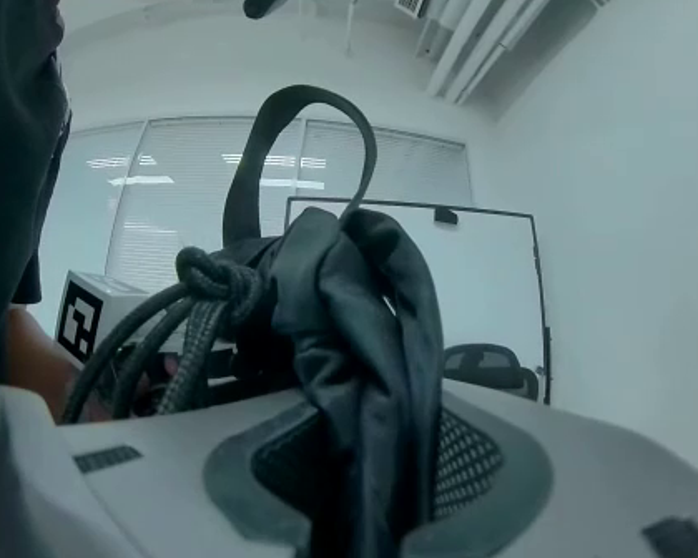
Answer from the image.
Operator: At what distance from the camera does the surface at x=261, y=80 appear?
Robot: 1.41 m
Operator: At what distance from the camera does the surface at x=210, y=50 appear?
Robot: 1.40 m
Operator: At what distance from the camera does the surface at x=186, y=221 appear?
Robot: 1.31 m
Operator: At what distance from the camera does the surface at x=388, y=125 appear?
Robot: 1.46 m
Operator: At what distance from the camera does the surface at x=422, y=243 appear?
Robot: 1.04 m
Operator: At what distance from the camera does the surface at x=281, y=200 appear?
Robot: 1.38 m
